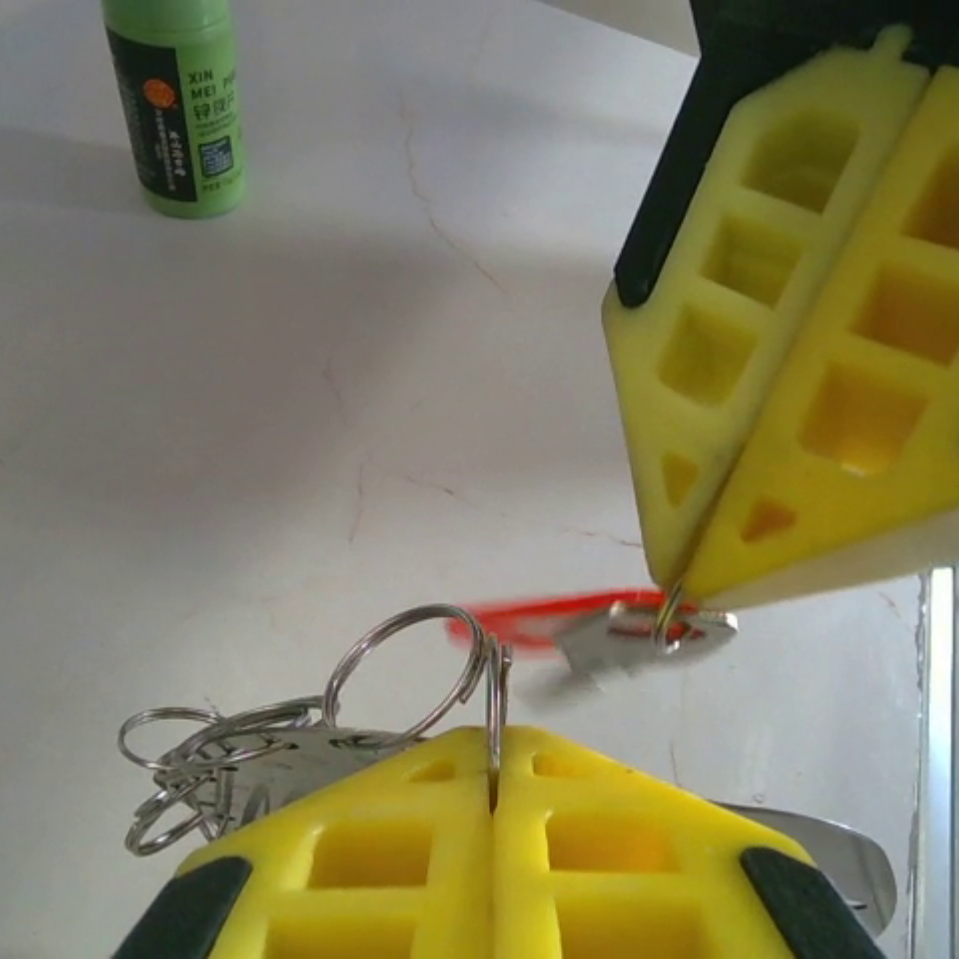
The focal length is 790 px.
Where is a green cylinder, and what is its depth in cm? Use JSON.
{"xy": [172, 48], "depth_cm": 31.3}
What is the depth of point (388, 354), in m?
0.35
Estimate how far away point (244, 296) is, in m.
0.35
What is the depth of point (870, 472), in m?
0.09
